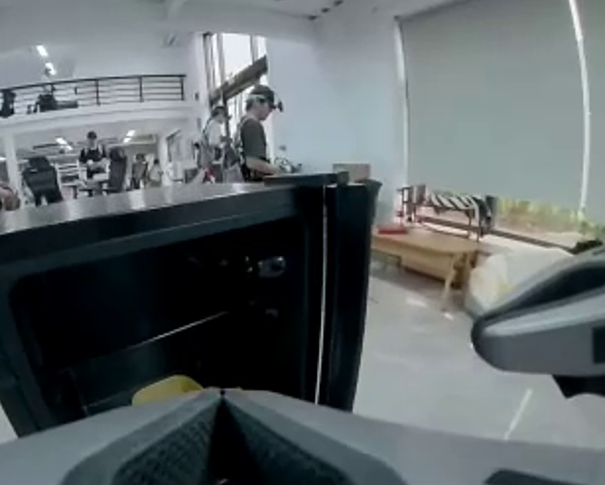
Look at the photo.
| measured distance the surface at (381, 133) to the surface at (393, 237) (centimeters) | 135 |
| farther one between the surface at (475, 308) and the surface at (438, 150) | surface at (438, 150) |
| which farther the surface at (308, 73) vs the surface at (393, 237) | surface at (308, 73) |
| dist the surface at (475, 308) to the surface at (308, 73) (centimeters) | 340 |
| the surface at (381, 133) range from camera (centimeters) | 332 |
| the surface at (363, 107) depth estimate (centimeters) | 340 |
